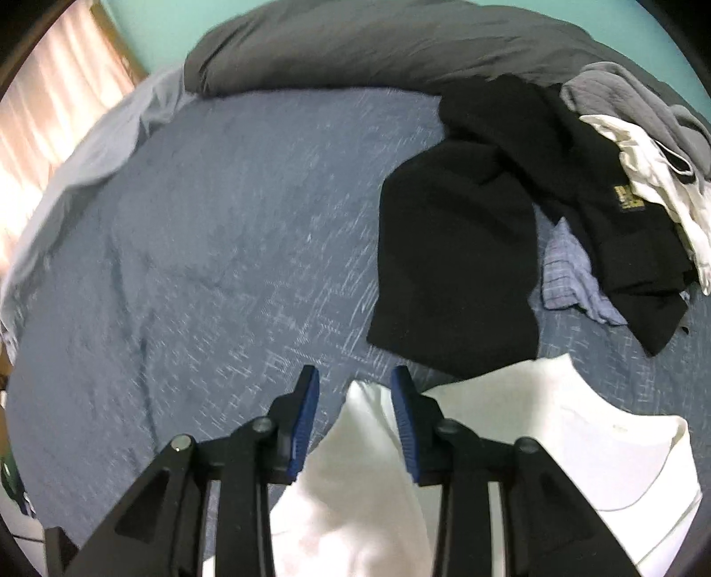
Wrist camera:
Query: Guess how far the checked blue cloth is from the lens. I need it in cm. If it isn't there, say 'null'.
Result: roughly 15.1 centimeters
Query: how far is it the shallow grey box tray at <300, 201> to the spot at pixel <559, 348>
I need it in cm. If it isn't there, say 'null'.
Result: null
